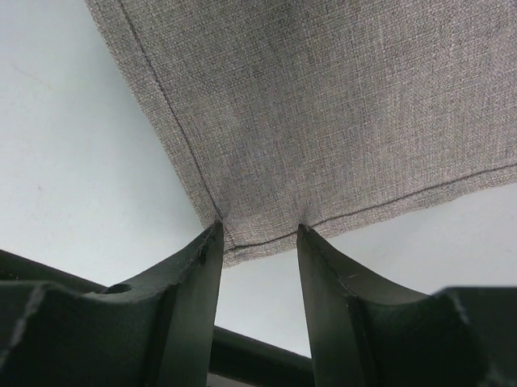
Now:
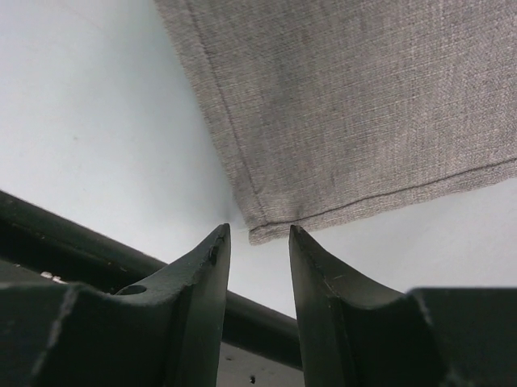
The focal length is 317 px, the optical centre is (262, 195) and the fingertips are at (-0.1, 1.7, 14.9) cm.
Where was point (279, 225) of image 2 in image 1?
[247, 248]
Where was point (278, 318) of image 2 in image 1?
[260, 345]
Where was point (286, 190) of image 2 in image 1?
[250, 215]
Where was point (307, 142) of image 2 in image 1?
[267, 168]
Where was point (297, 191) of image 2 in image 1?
[261, 215]
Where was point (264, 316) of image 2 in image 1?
[246, 343]
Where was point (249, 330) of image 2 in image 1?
[229, 357]
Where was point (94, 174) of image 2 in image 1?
[63, 212]
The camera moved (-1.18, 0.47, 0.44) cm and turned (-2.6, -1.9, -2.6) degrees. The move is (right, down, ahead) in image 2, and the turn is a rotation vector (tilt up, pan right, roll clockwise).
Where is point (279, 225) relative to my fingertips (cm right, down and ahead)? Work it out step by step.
Same point in image 1: (247, 248)
Lens distortion: small
With the camera's turn undone = (247, 248) rotated by (2.6, 1.9, 2.6) degrees = (256, 233)
Parallax in x = 256 - 279 = -23 px
Pixels from centre = 256 - 262 = -6 px
Depth = (focal length * move right - pixels from centre * move ahead) / parallax = (317 * (-1.18) - (-6) * 0.44) / (-23) = (-374.06 - (-2.64)) / (-23) = -371.42 / (-23) = 16.1 cm
Right of the camera = (x - centre x) * depth / focal length = (279 - 262) * 16.1 / 317 = 0.9 cm
Down from the camera = (y - centre y) * depth / focal length = (225 - 195) * 16.1 / 317 = 1.5 cm
Offset = (right, down, depth) - fingertips = (0.9, 1.5, 16.1) - (-0.1, 1.7, 14.9) = (1.0, -0.2, 1.2) cm
Would the fingertips close on that exact spot? maybe
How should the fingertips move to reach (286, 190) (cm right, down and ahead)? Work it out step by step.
Same point in image 1: (250, 215)
Lens distortion: small
With the camera's turn undone = (250, 215) rotated by (2.6, 1.9, 2.6) degrees = (260, 200)
Parallax in x = 260 - 286 = -26 px
Pixels from centre = 260 - 262 = -2 px
Depth = (focal length * move right - pixels from centre * move ahead) / parallax = (317 * (-1.18) - (-2) * 0.44) / (-26) = (-374.06 - (-0.88)) / (-26) = -373.18 / (-26) = 14.4 cm
Right of the camera = (x - centre x) * depth / focal length = (286 - 262) * 14.4 / 317 = 1.1 cm
Down from the camera = (y - centre y) * depth / focal length = (190 - 195) * 14.4 / 317 = -0.2 cm
Offset = (right, down, depth) - fingertips = (1.1, -0.2, 14.4) - (-0.1, 1.7, 14.9) = (1.2, -1.9, -0.5) cm
Would the fingertips close on that exact spot? maybe
